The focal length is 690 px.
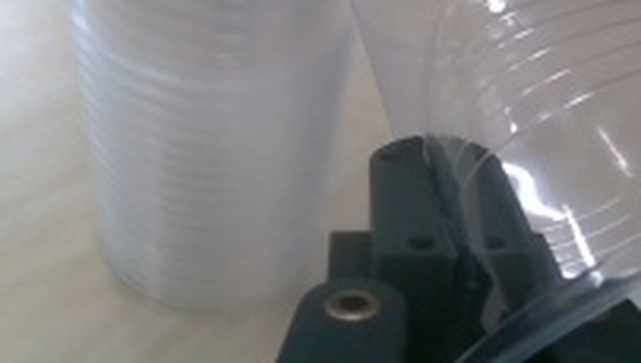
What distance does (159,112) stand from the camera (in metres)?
0.158

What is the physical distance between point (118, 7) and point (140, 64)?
0.013 metres

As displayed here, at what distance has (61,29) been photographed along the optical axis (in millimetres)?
301

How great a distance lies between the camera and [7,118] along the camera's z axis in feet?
0.856

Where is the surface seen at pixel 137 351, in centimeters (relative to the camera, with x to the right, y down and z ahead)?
(-5.3, 4.9, 20.5)

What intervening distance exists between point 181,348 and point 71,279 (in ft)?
0.138

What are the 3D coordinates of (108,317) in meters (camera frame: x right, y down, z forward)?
(-0.063, 0.040, 0.211)

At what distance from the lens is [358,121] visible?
285 mm

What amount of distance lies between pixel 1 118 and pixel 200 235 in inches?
4.56

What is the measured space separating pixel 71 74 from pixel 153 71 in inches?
5.80

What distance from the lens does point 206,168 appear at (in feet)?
0.565

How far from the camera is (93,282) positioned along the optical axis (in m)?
0.218

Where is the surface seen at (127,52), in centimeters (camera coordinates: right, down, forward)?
(-4.1, -2.8, 15.0)

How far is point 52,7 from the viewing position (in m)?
0.310

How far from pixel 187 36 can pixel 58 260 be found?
110 mm

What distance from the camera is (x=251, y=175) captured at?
178 mm

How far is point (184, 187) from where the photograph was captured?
17.8 centimetres
